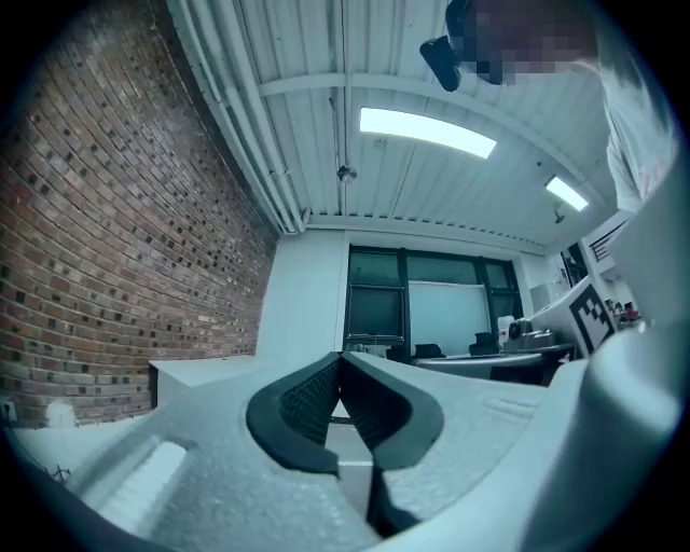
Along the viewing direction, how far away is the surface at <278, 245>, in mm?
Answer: The surface at <278, 245> sits about 2503mm away.
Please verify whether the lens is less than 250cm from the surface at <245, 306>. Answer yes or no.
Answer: yes
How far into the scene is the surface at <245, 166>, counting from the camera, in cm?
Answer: Roughly 138.5cm.
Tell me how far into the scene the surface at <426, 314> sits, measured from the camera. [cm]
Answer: The camera is 234.3cm from the surface at <426, 314>.
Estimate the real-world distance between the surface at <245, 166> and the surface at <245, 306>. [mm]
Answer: Roughly 1559mm.
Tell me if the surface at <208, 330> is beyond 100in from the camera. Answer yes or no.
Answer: no
